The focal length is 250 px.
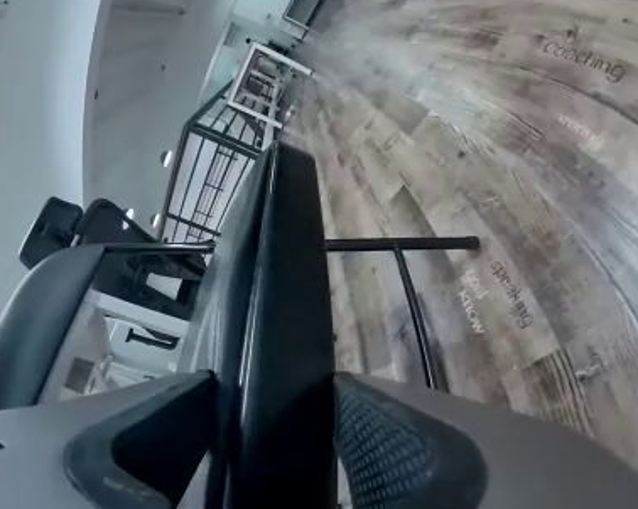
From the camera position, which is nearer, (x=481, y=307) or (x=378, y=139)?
(x=481, y=307)

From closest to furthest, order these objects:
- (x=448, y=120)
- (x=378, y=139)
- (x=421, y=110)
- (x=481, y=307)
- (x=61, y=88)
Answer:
(x=481, y=307), (x=448, y=120), (x=421, y=110), (x=378, y=139), (x=61, y=88)

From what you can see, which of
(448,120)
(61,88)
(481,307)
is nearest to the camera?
(481,307)

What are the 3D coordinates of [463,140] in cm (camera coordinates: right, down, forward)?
(33.4, -25.1, 52.6)

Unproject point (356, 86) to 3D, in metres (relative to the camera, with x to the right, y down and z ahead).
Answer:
(0.207, -0.798, 1.096)

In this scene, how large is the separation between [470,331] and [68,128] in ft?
12.055

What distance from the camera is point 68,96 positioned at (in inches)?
61.94

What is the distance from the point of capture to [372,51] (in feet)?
3.550

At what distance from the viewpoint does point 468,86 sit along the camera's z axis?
1.773 ft

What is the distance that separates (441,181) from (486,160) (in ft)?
0.362

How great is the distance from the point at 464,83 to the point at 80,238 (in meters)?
1.436

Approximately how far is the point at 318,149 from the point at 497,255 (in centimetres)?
101.8

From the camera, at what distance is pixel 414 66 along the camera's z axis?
0.755m

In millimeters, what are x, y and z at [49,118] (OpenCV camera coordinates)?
(-2940, -1554, 1645)

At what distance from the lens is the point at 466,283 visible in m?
0.447

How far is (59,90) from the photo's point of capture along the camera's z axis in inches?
58.55

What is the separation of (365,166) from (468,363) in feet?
2.121

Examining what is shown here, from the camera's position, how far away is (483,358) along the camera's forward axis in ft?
1.219

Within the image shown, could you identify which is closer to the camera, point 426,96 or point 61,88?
point 426,96

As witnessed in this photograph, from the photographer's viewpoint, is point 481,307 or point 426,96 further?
point 426,96

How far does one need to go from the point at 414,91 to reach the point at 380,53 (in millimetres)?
503

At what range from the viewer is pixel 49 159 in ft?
6.469

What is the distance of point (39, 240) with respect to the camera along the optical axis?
61.5 centimetres
